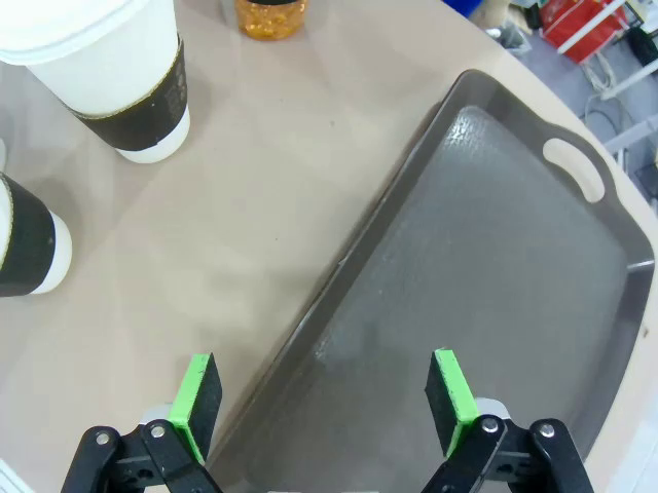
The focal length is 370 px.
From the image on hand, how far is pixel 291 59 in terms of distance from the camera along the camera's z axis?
27.1 cm

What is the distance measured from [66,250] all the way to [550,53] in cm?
217.2

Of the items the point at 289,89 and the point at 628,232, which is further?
the point at 628,232

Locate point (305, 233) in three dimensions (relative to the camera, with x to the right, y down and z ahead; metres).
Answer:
(-0.016, -0.015, 0.254)

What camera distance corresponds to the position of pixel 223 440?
8.86 inches

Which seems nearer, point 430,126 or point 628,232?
point 430,126

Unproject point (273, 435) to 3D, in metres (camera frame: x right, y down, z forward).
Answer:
(-0.037, 0.121, 0.229)

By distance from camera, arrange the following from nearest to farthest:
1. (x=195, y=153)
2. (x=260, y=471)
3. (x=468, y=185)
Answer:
(x=260, y=471)
(x=195, y=153)
(x=468, y=185)

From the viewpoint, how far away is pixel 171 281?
9.21 inches

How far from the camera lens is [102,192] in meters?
0.233

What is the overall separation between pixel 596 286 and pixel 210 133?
36.5 cm

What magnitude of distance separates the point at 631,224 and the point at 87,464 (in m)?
0.438

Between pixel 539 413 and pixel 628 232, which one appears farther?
pixel 628 232

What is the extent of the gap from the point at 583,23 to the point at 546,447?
2.117 meters

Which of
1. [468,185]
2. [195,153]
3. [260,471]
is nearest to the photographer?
[260,471]

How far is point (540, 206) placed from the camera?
0.291 metres

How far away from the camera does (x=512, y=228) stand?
0.924 feet

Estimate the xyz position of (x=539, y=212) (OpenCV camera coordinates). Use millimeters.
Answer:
(183, -38, 290)

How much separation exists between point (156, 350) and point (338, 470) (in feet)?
0.493

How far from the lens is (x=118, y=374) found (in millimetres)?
219

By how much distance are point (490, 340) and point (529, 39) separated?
76.94 inches

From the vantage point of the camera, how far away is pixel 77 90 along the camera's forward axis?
12.5 centimetres

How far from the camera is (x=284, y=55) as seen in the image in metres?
0.271
